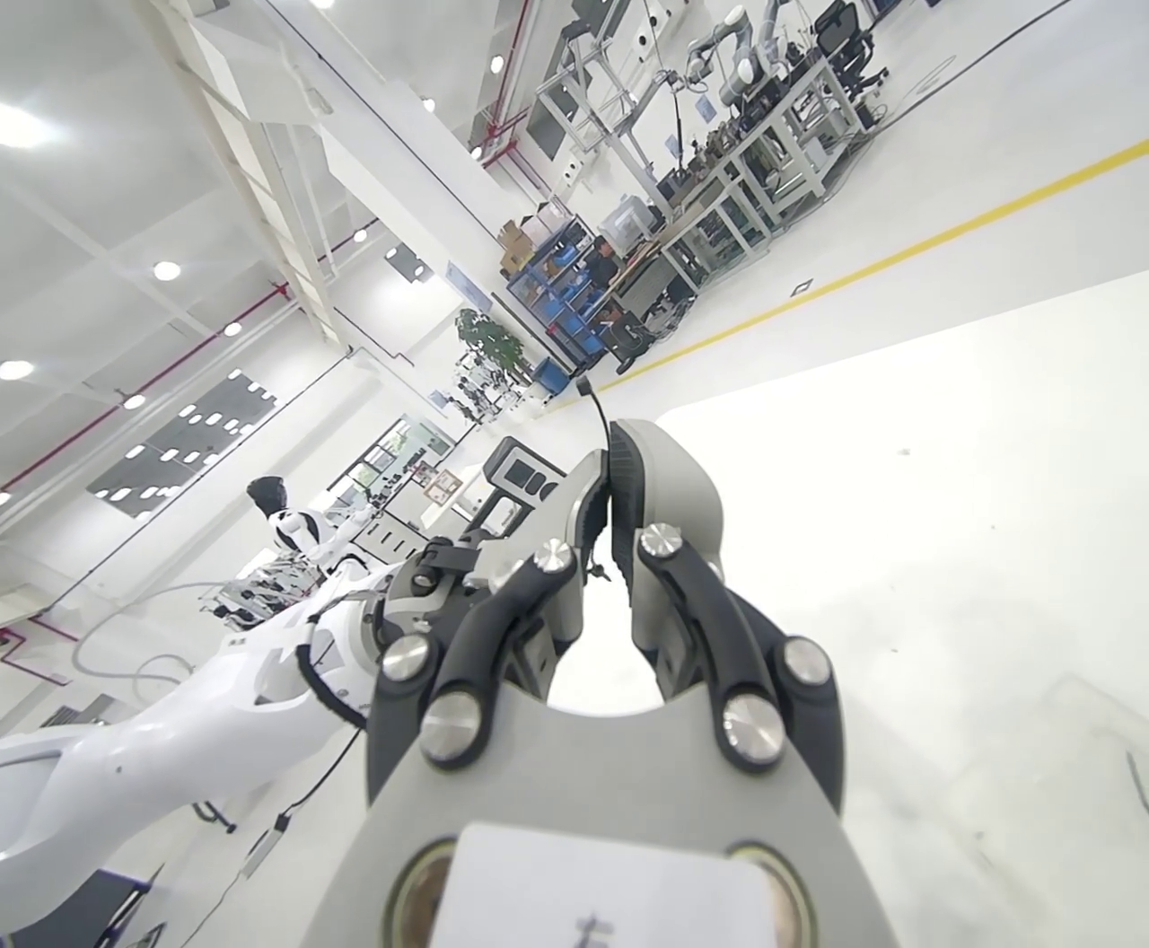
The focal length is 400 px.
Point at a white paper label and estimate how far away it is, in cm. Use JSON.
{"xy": [516, 887], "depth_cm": 4.4}
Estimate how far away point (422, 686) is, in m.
0.06
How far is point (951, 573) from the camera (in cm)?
27.6
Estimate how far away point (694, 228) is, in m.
4.11
